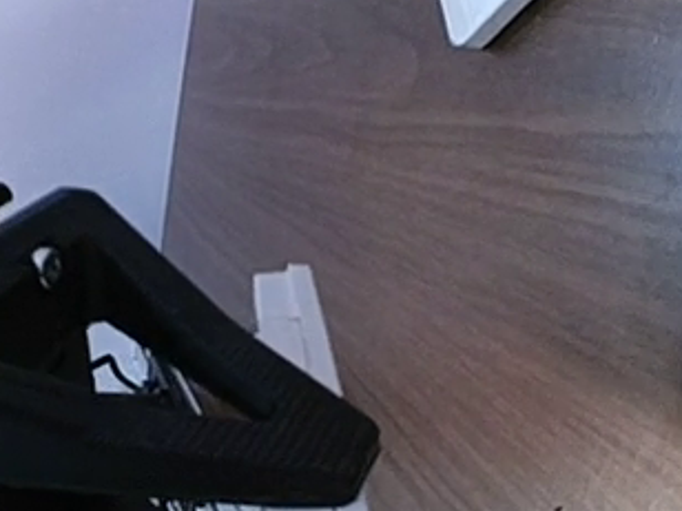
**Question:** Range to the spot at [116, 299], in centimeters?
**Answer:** Looks like 13.3 cm.

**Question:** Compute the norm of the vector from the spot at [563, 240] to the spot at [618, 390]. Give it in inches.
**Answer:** 1.9 in

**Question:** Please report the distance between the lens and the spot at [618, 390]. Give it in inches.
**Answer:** Estimated at 7.6 in.

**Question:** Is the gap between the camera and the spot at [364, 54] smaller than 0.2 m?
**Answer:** No.

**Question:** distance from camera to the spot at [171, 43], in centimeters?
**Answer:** Roughly 71.2 cm.

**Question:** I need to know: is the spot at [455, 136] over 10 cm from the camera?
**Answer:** Yes.

